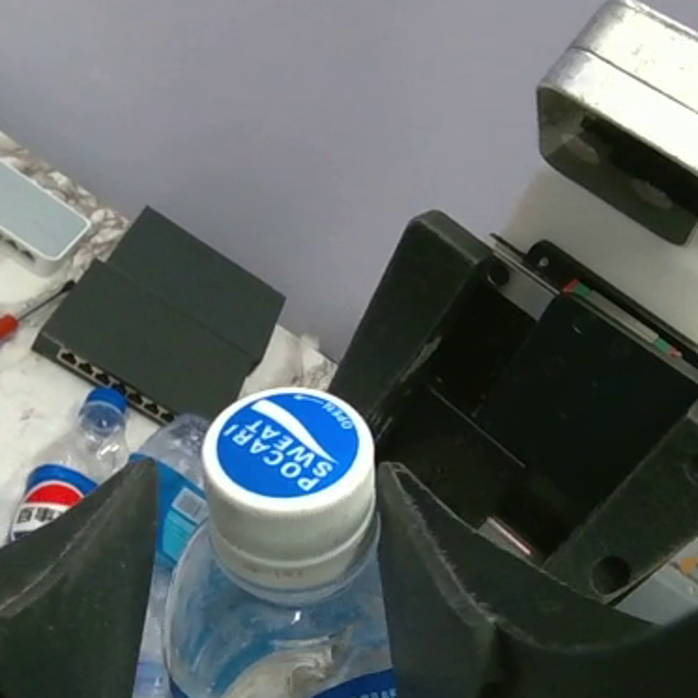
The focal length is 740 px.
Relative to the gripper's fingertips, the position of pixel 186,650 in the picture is lower.
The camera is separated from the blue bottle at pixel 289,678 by 0.13 m.
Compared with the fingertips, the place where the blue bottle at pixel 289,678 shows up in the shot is lower.
